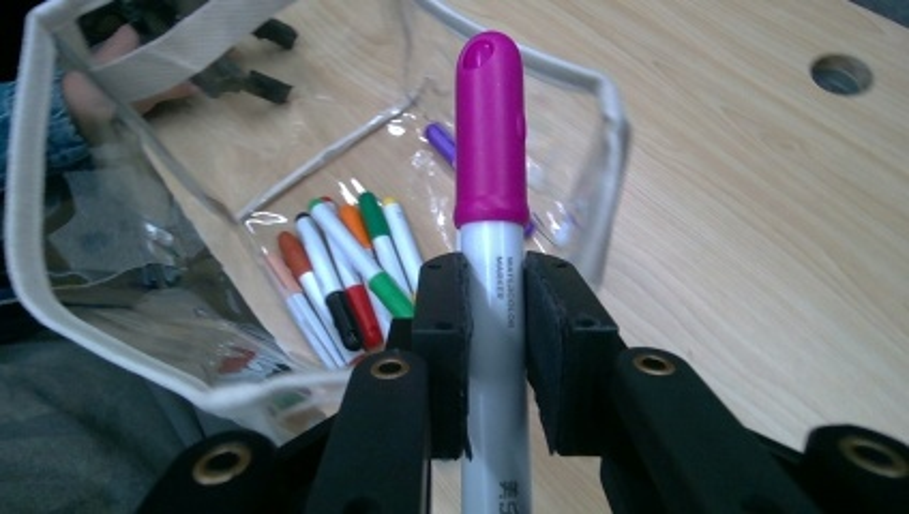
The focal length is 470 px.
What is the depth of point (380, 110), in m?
0.439
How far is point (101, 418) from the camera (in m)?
0.308
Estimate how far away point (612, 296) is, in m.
0.346
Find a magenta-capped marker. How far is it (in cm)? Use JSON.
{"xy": [489, 125], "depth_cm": 11.6}
